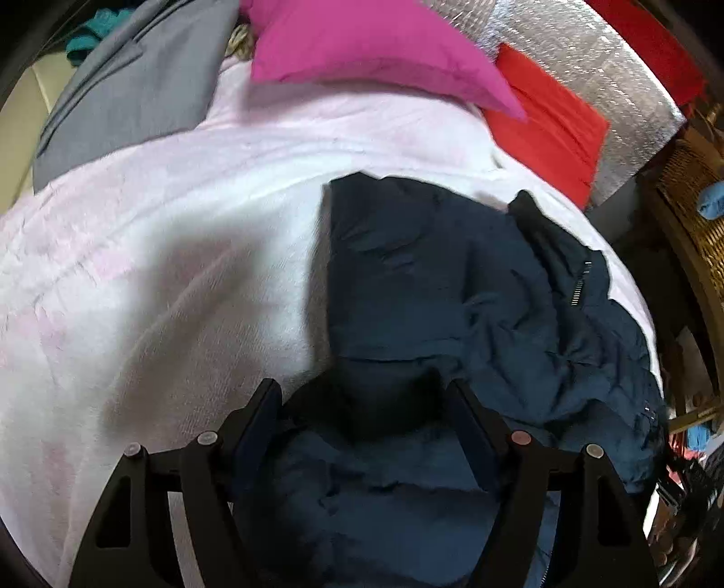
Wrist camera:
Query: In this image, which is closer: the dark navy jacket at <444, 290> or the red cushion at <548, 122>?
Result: The dark navy jacket
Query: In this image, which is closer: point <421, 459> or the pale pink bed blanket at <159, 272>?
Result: Point <421, 459>
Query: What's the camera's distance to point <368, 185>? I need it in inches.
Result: 7.2 in
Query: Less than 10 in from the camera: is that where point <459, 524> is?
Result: Yes
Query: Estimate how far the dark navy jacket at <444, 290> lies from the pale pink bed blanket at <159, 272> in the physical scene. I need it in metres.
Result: 0.179 m
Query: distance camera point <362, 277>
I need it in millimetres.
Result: 144 mm
